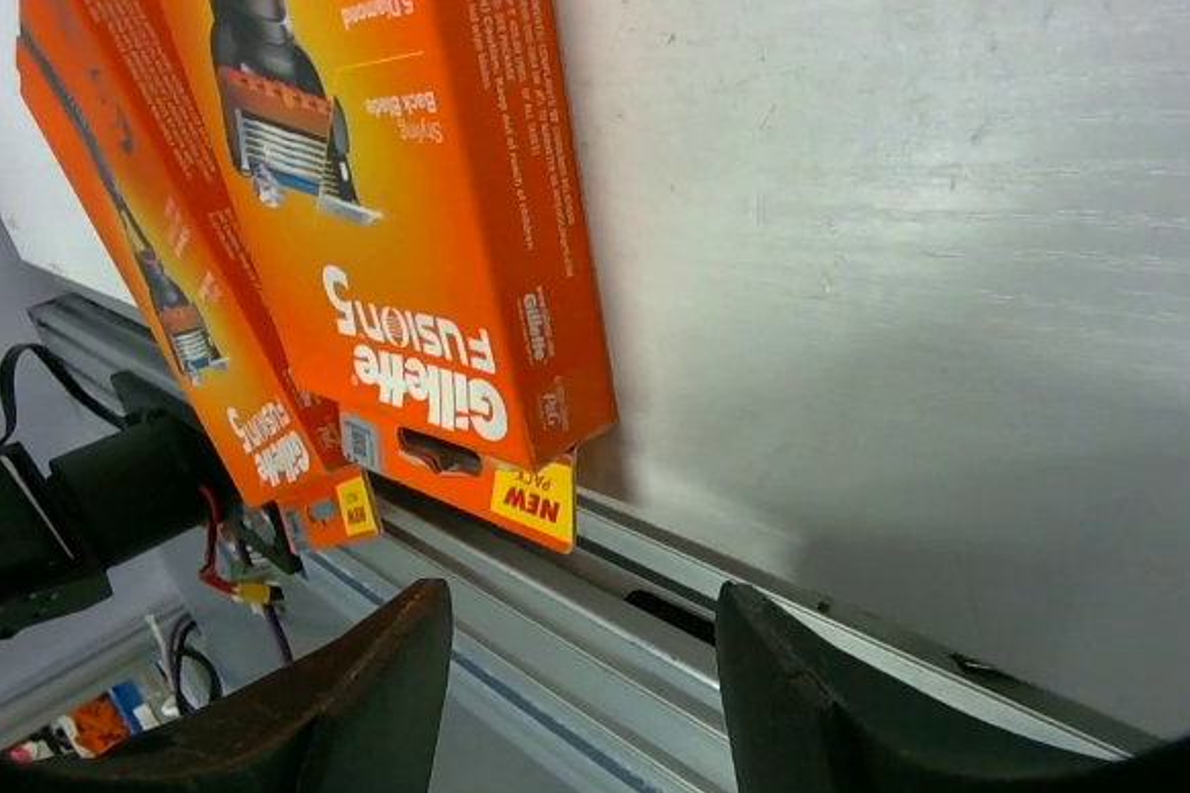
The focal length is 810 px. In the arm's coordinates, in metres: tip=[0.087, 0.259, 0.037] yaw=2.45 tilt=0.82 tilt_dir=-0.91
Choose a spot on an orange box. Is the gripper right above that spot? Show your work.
Orange box: pixel (391, 131)
Spot straight below the gripper: (688, 503)
Gap right in the image: about -0.055 m
Gap up in the image: about 0.067 m
Image right, in the arm's axes = (cos(yaw), sin(yaw)) = (cos(2.45), sin(2.45)) = (-0.770, 0.638)
Image up, in the arm's axes = (-sin(yaw), cos(yaw)) = (-0.638, -0.770)
Move = gap right * image right + gap up * image up = -0.055 * (-0.770, 0.638) + 0.067 * (-0.638, -0.770) = (0.000, -0.087) m
Goal = tip + move = (0.087, 0.259) + (0.000, -0.087) = (0.087, 0.172) m
Distance to move = sqrt(0.000^2 + (-0.087)^2) = 0.087 m
Lined up (within 0.02 m)? 0.087 >= 0.02, so no
